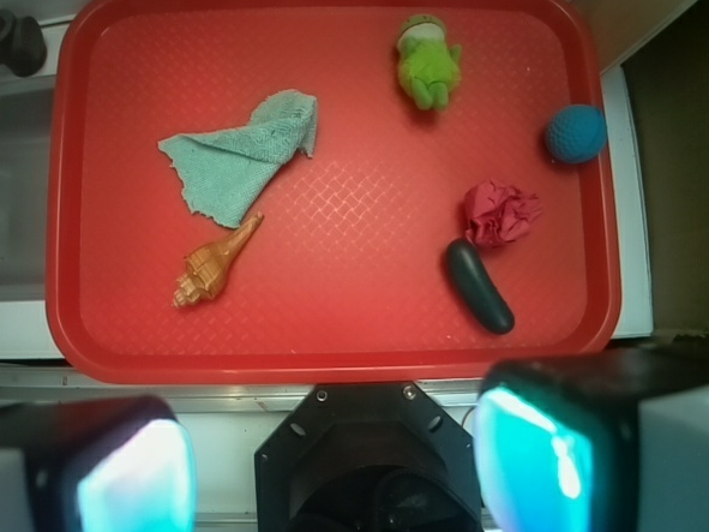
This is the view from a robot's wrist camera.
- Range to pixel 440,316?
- 28.2 centimeters.
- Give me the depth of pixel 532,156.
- 29.9 centimeters.
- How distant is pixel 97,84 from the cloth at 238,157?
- 12.8 centimeters.
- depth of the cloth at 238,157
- 27.8 centimeters.
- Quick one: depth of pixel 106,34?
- 28.5 centimeters.
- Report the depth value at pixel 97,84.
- 28.2 centimeters.
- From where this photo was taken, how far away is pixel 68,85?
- 26.7 centimeters.
